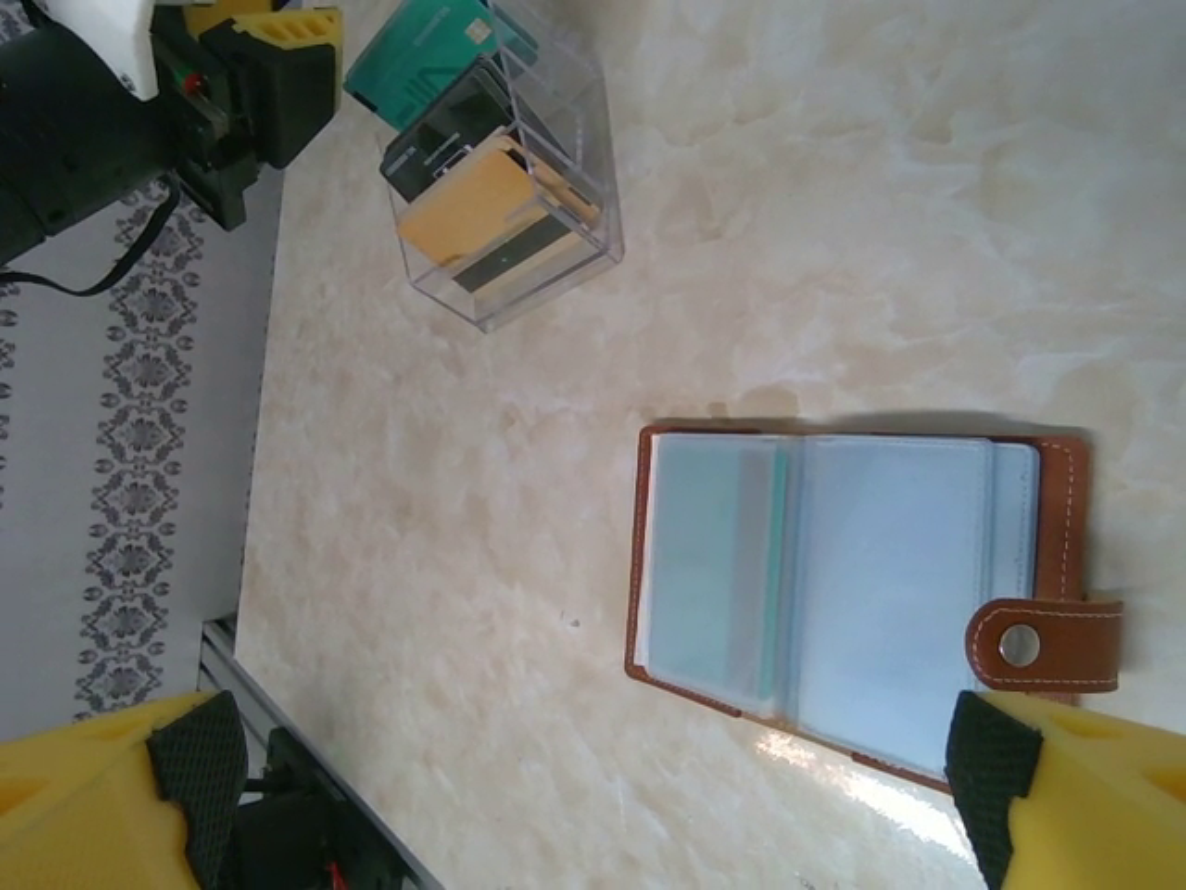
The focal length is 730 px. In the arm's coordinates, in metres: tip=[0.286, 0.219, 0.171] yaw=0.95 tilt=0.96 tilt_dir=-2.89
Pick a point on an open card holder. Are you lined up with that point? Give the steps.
Open card holder: at (853, 594)
Spot straight below the gripper: (967, 634)
Gap right in the picture ≈ -0.043 m
Gap up in the picture ≈ 0.006 m
Picture right, in the arm's axes = (cos(yaw), sin(yaw)) = (cos(0.95), sin(0.95)) = (0.582, 0.813)
Picture up, in the arm's axes = (-sin(yaw), cos(yaw)) = (-0.813, 0.582)
Move = gap right × picture right + gap up × picture up = -0.043 × (0.582, 0.813) + 0.006 × (-0.813, 0.582) = (-0.030, -0.031) m
New position = tip + move = (0.286, 0.219) + (-0.030, -0.031) = (0.256, 0.188) m
Distance to move = √((-0.030)² + (-0.031)²) = 0.043 m
Lined up (within 0.02 m)? 0.043 ≥ 0.02, so no
